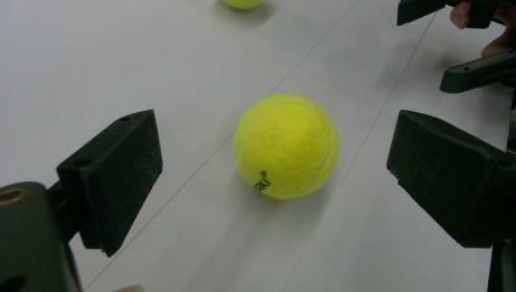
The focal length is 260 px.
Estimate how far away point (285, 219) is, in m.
0.180
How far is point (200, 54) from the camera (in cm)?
25.9
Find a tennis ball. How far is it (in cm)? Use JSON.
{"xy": [285, 142], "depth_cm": 14.0}
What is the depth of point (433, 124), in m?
0.081
